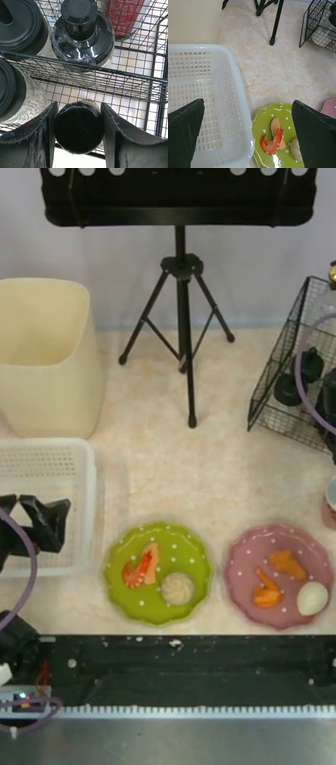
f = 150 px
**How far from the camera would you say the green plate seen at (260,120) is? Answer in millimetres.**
Roughly 397 millimeters from the viewpoint.

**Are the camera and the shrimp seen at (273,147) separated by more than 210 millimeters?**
yep

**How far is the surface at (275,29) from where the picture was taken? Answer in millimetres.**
About 512 millimeters from the camera.

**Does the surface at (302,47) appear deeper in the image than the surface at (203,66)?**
yep

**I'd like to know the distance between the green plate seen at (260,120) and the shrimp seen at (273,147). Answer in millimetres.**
Around 72 millimeters, point to point.

